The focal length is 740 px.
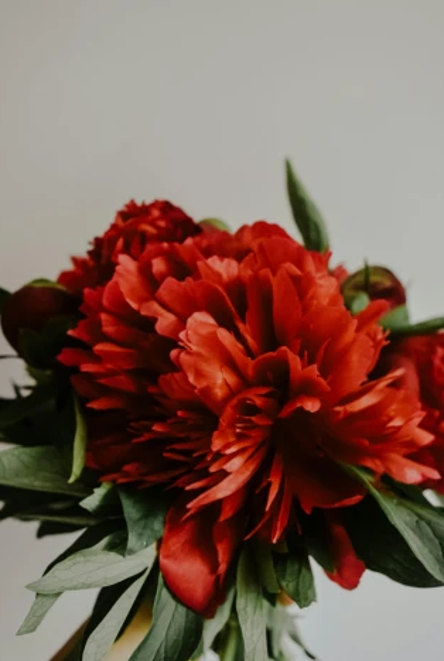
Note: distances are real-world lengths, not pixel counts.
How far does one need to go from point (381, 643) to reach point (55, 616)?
0.34 meters

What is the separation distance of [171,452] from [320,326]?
0.37ft

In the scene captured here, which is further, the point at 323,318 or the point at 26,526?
the point at 26,526

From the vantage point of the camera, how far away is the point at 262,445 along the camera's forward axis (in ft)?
1.39

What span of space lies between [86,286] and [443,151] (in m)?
0.48

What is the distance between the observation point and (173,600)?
41cm

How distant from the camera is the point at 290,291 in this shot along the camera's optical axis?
1.35 feet

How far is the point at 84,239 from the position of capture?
77 centimetres

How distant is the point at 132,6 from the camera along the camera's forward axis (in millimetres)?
781

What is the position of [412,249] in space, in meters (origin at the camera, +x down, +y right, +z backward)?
(-0.09, 0.20, -0.80)

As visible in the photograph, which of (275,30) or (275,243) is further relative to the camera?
(275,30)

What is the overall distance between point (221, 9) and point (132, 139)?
16 centimetres

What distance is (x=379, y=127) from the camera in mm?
802

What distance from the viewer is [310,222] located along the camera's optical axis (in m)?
0.55

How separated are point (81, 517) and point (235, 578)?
4.1 inches

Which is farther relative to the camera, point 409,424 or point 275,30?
point 275,30

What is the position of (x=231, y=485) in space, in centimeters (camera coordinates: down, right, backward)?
(8, 0, -39)

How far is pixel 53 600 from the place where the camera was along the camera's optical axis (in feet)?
1.31

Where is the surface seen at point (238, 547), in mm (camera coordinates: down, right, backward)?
(130, 10, -436)

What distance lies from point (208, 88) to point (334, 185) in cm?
17

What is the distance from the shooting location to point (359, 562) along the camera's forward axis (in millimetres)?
431
